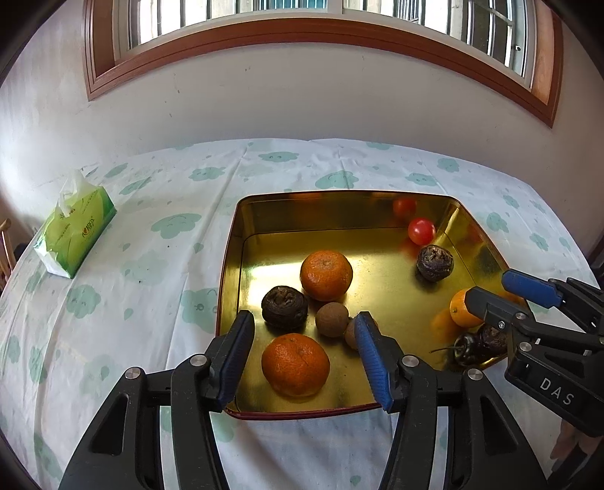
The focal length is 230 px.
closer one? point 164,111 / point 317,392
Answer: Point 317,392 sits closer.
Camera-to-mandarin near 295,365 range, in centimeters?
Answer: The camera is 12.0 cm from the mandarin near 295,365.
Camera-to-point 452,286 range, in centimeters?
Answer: That's 19.7 cm.
